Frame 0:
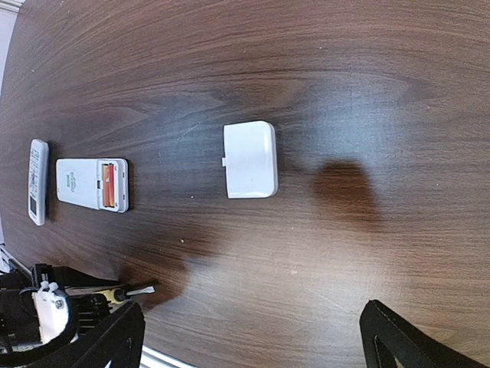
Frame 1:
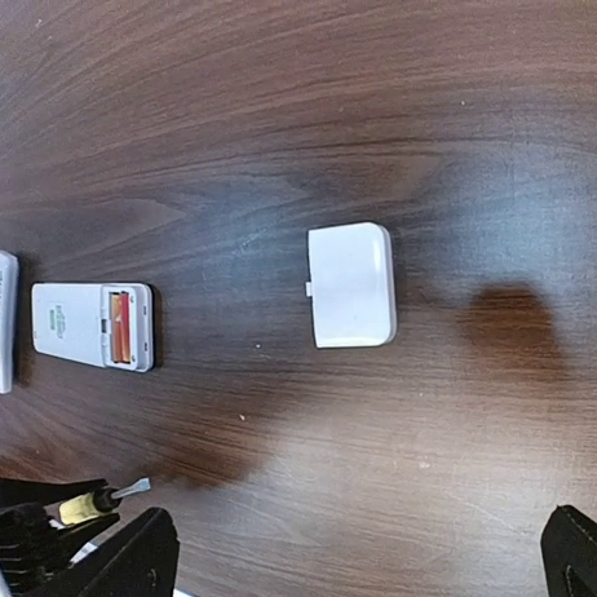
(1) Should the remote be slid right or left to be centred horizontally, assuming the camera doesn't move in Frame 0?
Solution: right
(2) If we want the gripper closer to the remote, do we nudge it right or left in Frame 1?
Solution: left
